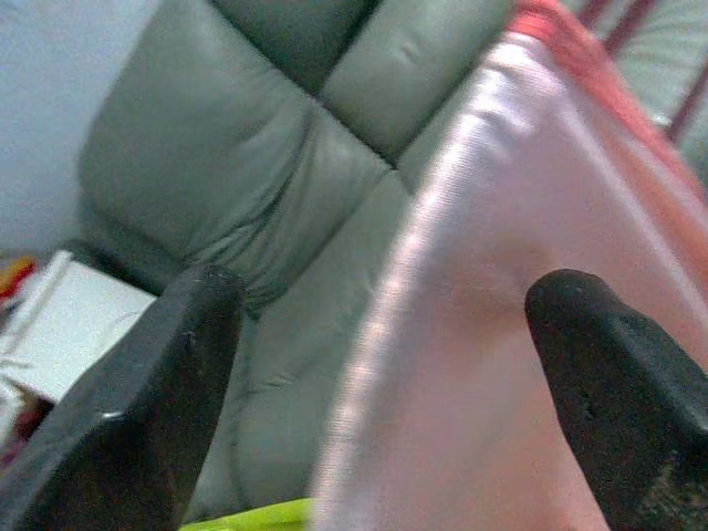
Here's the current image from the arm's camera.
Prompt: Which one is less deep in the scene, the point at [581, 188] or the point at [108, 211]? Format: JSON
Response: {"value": "point at [581, 188]"}

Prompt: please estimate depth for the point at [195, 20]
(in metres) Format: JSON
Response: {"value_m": 0.904}

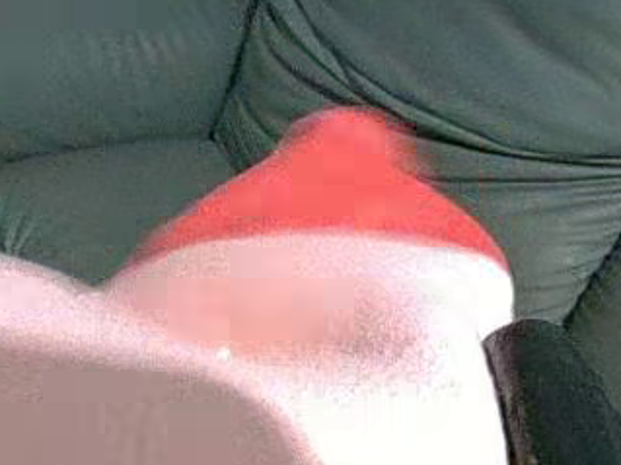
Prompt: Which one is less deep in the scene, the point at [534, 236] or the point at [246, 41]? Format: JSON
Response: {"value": "point at [534, 236]"}

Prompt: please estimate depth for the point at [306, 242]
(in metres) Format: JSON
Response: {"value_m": 0.108}

